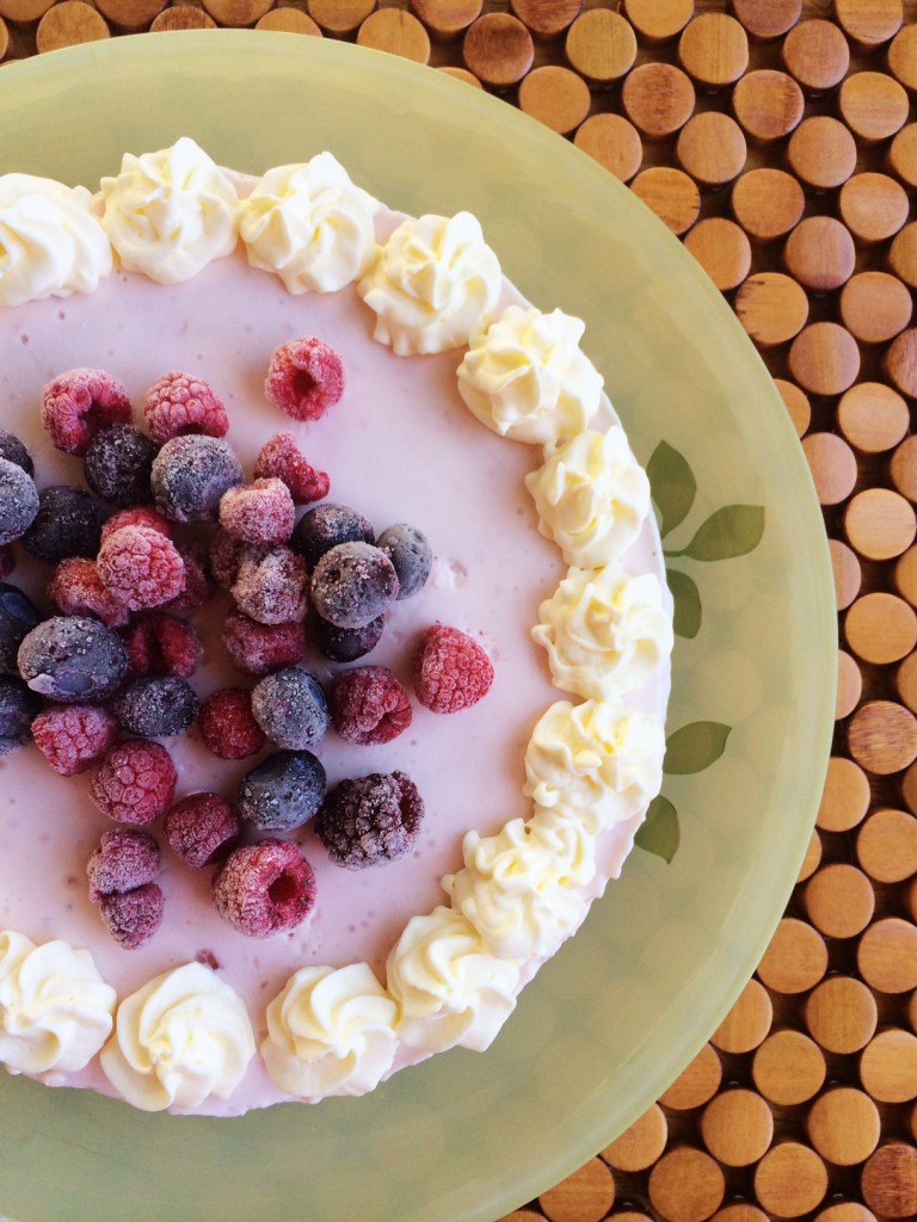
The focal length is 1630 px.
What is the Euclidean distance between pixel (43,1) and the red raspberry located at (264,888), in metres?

0.221

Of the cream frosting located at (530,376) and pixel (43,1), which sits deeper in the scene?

pixel (43,1)

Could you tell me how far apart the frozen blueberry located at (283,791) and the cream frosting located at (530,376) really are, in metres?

0.099

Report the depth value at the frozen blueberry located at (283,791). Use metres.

0.322

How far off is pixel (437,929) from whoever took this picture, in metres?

0.343

